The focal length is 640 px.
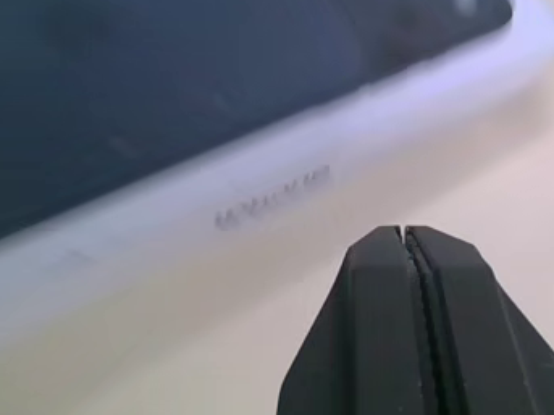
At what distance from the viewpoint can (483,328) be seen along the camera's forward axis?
0.219 feet

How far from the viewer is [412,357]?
0.064 m

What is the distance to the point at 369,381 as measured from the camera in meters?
0.062

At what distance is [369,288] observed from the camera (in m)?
0.072

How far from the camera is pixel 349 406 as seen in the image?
6.1 cm

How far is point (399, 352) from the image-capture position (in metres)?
0.064

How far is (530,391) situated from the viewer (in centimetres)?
6.1

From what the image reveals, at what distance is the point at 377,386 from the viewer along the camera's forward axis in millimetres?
61
